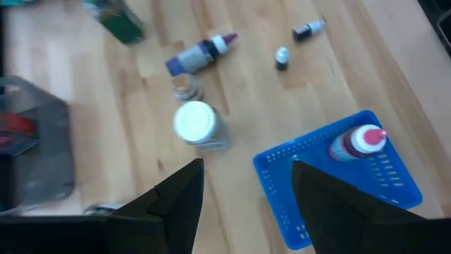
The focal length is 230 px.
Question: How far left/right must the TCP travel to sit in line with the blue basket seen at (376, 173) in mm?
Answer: right by 183

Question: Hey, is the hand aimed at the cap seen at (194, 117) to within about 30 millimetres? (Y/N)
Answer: N.

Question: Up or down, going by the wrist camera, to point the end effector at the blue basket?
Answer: down

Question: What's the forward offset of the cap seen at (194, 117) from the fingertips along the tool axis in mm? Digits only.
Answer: 140

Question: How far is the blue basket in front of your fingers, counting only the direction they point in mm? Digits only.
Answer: 161

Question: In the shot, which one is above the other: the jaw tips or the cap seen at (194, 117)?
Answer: The cap seen at (194, 117).

